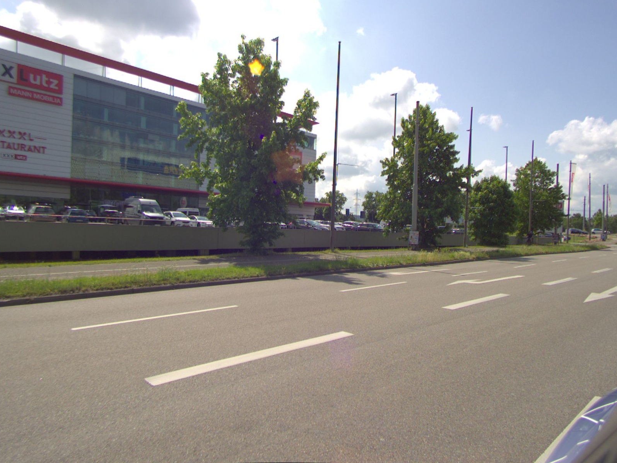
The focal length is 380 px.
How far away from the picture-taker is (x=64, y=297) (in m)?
7.84

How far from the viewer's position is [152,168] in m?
72.4

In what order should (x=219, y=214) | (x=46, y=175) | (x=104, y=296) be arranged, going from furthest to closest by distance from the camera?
(x=46, y=175) → (x=219, y=214) → (x=104, y=296)

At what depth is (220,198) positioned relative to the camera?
17.6 metres

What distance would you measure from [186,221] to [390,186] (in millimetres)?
17874

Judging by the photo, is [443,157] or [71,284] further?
[443,157]

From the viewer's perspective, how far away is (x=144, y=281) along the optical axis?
9.27 m

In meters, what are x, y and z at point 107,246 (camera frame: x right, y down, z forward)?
(-9.94, 0.73, 18.32)

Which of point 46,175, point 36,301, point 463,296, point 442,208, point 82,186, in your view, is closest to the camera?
point 36,301

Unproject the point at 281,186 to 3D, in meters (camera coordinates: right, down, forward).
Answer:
(-1.28, -2.03, 17.82)

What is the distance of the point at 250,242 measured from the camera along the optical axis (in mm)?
17747

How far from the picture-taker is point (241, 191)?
16.5 m

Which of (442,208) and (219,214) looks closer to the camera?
(219,214)

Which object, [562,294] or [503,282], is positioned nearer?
[562,294]

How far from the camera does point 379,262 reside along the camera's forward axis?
15774 mm

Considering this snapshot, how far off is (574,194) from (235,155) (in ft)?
185

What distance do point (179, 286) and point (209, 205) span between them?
9.40 metres

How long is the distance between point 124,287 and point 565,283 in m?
12.4

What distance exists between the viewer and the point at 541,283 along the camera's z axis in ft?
38.7

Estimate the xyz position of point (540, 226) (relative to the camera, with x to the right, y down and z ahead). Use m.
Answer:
(26.89, -0.56, 46.26)

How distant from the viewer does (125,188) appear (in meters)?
65.8

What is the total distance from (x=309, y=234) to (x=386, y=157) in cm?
940

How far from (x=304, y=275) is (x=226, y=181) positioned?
842cm
